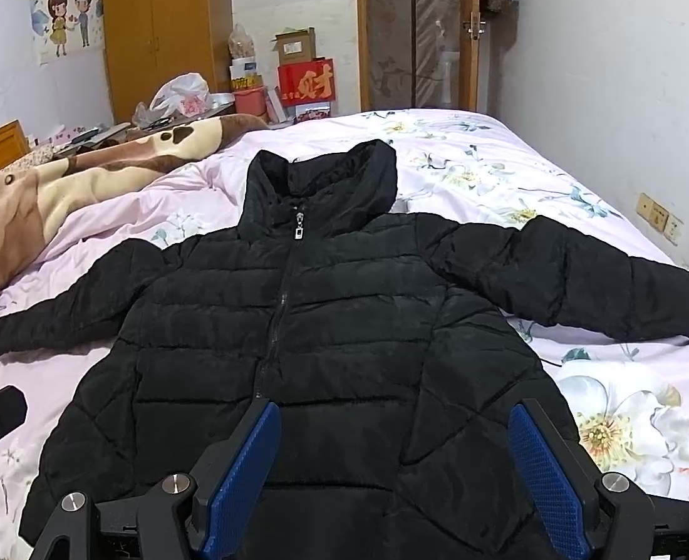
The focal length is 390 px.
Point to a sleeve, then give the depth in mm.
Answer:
[602, 287], 346 mm

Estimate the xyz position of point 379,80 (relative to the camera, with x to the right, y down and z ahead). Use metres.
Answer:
(0.240, -1.633, 2.828)

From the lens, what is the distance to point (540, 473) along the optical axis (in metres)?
0.08

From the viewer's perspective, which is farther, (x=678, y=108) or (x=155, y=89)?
(x=155, y=89)

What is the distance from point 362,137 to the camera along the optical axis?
3.539 feet

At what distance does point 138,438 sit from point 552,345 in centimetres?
41.5

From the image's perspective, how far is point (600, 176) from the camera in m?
1.38

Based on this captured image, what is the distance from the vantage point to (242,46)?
2296mm

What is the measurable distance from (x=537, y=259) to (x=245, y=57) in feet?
8.77

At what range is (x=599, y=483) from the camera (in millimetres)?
63

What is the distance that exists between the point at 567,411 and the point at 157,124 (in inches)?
86.30

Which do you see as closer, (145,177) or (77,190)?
(77,190)

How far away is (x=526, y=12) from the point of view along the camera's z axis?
172.1 centimetres

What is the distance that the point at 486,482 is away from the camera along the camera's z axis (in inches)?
8.75

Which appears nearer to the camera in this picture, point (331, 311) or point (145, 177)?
point (331, 311)

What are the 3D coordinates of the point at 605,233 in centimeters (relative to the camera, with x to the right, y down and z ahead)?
(37.5, -7.4, 46.2)

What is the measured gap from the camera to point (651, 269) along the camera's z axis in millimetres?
338

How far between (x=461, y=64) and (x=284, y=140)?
218.6cm
